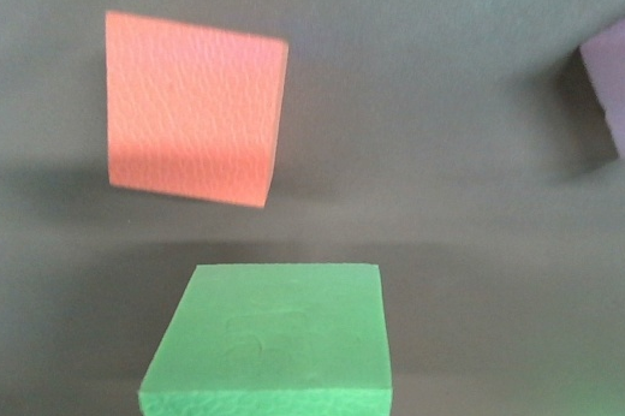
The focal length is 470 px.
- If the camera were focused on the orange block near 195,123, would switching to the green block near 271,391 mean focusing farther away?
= no
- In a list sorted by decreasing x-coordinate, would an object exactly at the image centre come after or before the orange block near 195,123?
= before
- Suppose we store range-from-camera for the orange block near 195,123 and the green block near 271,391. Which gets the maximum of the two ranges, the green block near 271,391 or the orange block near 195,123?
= the orange block
